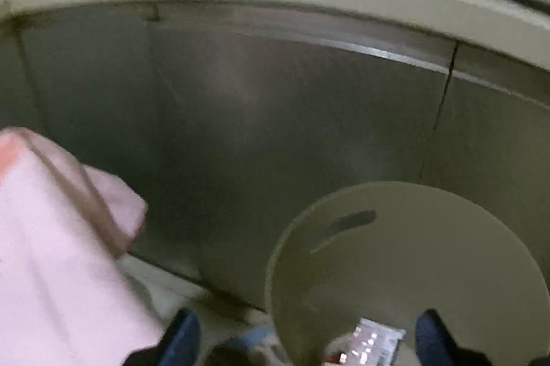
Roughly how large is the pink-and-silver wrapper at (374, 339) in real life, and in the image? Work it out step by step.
True span: about 5.3 cm
Edges: (366, 365), (380, 322)
Apparent span = sqrt((380 - 366)^2 + (365 - 322)^2) = 45 px
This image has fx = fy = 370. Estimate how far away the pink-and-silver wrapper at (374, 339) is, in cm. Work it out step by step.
Depth = focal length * true span / apparent span = 370 * 5.3 / 45 = 43.6 cm
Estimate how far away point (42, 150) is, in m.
0.308
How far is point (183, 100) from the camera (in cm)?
47.1
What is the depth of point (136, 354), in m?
0.088
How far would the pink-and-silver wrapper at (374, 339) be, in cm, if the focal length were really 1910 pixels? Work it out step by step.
Depth = focal length * true span / apparent span = 1910 * 5.3 / 45 = 225.0 cm
